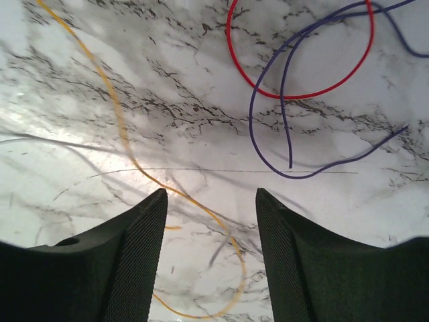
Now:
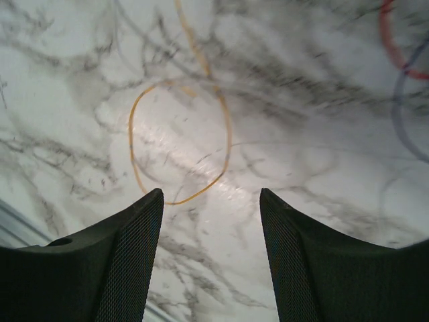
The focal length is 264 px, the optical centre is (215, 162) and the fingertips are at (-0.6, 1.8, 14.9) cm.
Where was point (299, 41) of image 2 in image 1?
[145, 59]
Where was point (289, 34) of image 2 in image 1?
[132, 50]
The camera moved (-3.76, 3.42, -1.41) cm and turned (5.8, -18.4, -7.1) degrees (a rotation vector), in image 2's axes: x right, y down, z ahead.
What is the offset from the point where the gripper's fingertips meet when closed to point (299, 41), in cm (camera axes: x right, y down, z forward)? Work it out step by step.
Same point in image 1: (145, 59)
Lens distortion: small
Corrected for the turn = (145, 59) rotated by (-5.8, 18.4, 7.1) degrees = (243, 89)
Parallax in x = 243 - 299 = -56 px
Pixels from centre = 243 - 215 = 28 px
Depth = (focal length * move right - pixels from centre * move ahead) / parallax = (264 * (-3.76) - 28 * (-1.41)) / (-56) = (-992.64 - (-39.48)) / (-56) = -953.16 / (-56) = 17.0 cm
Right of the camera = (x - centre x) * depth / focal length = (299 - 215) * 17.0 / 264 = 5.4 cm
Down from the camera = (y - centre y) * depth / focal length = (41 - 162) * 17.0 / 264 = -7.8 cm
From the fingertips = (right, down, depth) - fingertips = (5.4, -7.8, 17.0) - (-0.6, 1.8, 14.9) = (6.0, -9.6, 2.1) cm
Between the fingers? no
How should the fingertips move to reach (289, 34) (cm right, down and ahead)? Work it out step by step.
Same point in image 1: (132, 50)
Lens distortion: small
Corrected for the turn = (132, 50) rotated by (-5.8, 18.4, 7.1) degrees = (232, 80)
Parallax in x = 232 - 289 = -57 px
Pixels from centre = 232 - 215 = 17 px
Depth = (focal length * move right - pixels from centre * move ahead) / parallax = (264 * (-3.76) - 17 * (-1.41)) / (-57) = (-992.64 - (-23.97)) / (-57) = -968.67 / (-57) = 17.0 cm
Right of the camera = (x - centre x) * depth / focal length = (289 - 215) * 17.0 / 264 = 4.8 cm
Down from the camera = (y - centre y) * depth / focal length = (34 - 162) * 17.0 / 264 = -8.2 cm
From the fingertips = (right, down, depth) - fingertips = (4.8, -8.2, 17.0) - (-0.6, 1.8, 14.9) = (5.4, -10.0, 2.1) cm
Between the fingers? no
